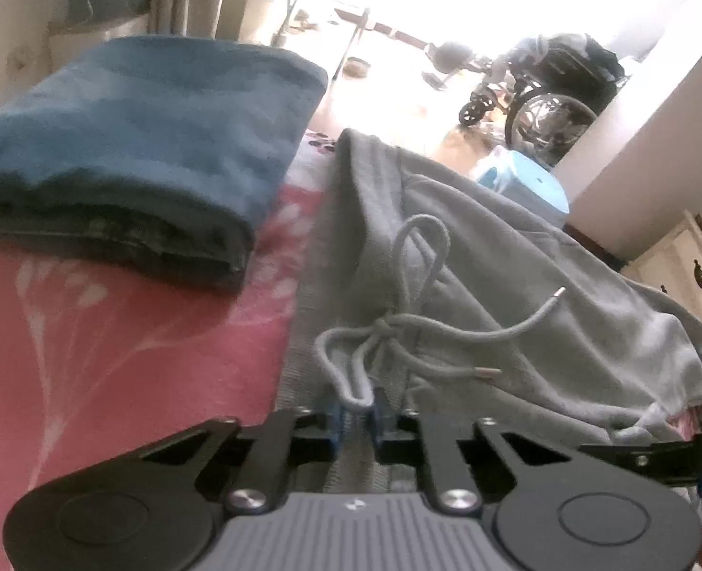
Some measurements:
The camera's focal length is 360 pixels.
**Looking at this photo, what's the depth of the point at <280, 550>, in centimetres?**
4.6 centimetres.

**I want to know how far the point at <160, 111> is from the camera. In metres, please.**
0.168 metres.

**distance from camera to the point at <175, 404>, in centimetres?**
14.3 centimetres.

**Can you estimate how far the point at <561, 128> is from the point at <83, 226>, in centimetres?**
183.4 centimetres.

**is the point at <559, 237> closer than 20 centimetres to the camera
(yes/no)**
No.

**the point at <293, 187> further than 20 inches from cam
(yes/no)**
No.

